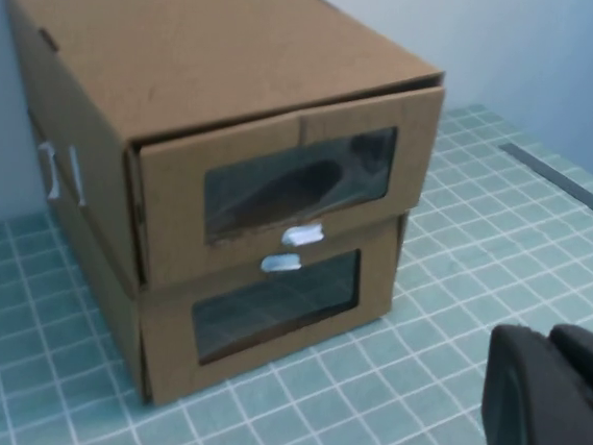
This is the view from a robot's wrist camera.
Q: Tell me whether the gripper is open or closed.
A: The gripper looks closed or nearly so, as its dark fingers are right next to each other.
Q: Which is farther from the spot the photo was taken from, the spot at x=95, y=258 or the point seen at x=554, y=43?
A: the point seen at x=554, y=43
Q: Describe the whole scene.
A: A brown cardboard structure with two stacked front panels, each with a dark window and a small whitish tab, stands on a pale green-blue tiled surface. The background is a plain pale blue-grey, and a dark strip lies on the tiles at the right. Part of a dark gripper shows in the lower right corner.
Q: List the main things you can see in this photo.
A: Cardboard box structure, tiled surface, pale background, dark gripper fingers, dark strip
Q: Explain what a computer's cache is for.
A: A cache keeps frequently used data somewhere quick to reach so the computer can get it faster.
